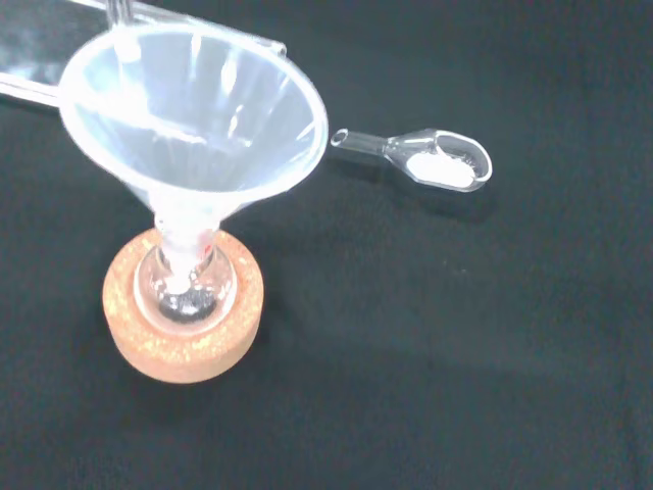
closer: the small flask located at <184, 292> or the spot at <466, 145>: The small flask located at <184, 292>
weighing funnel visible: Yes
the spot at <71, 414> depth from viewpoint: 30.7 centimeters
